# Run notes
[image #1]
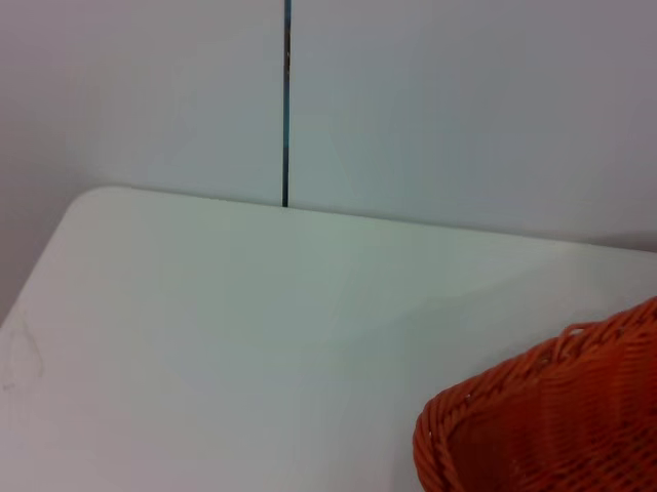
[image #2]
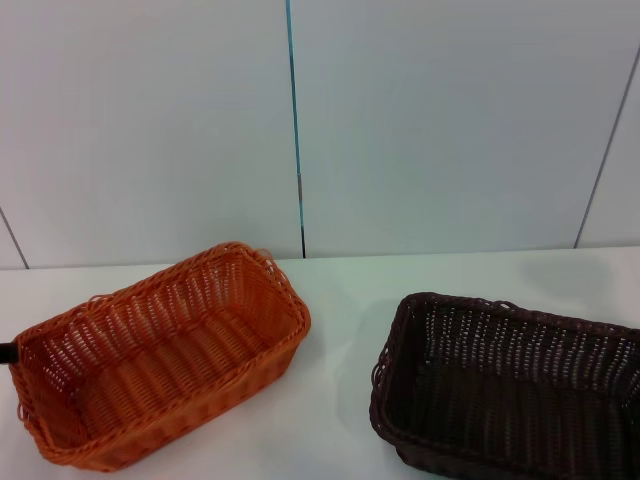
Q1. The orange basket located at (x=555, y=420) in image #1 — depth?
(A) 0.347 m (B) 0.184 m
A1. (A)

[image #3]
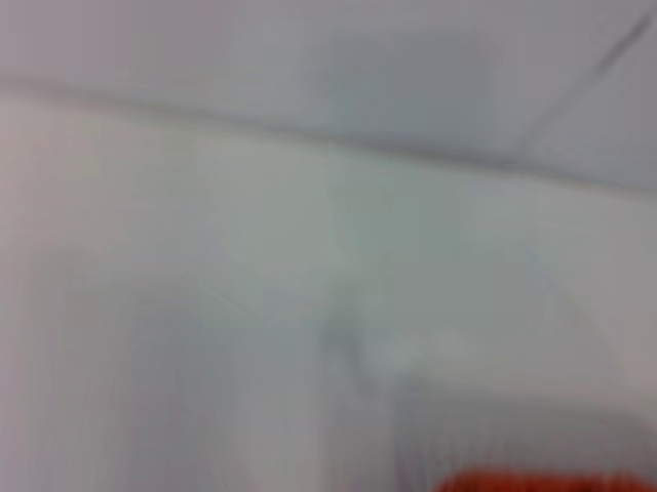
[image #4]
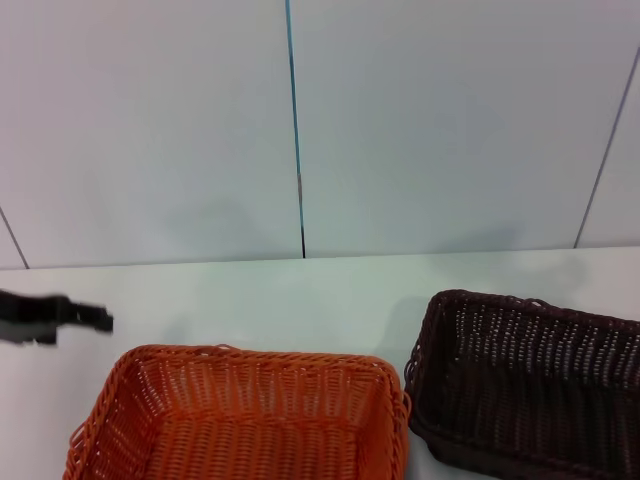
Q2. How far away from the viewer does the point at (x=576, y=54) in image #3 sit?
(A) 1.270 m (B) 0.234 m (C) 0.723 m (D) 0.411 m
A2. (D)

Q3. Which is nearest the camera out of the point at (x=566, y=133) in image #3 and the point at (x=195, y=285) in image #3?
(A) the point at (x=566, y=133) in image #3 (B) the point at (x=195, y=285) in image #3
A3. (B)

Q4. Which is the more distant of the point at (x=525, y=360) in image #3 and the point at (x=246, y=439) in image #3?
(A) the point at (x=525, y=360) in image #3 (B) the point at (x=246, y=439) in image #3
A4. (A)

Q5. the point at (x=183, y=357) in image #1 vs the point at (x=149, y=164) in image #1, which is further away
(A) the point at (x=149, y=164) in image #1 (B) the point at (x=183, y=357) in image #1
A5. (A)

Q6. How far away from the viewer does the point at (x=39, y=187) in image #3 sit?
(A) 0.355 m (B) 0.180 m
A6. (A)

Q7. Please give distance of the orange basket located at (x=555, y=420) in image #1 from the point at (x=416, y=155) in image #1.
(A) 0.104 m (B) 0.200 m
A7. (B)

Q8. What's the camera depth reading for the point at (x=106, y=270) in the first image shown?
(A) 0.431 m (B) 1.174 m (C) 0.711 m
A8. (A)

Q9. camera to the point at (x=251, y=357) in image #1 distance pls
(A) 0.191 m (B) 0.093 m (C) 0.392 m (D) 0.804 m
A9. (C)

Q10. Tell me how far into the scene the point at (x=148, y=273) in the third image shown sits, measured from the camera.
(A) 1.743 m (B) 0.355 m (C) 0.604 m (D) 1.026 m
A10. (B)

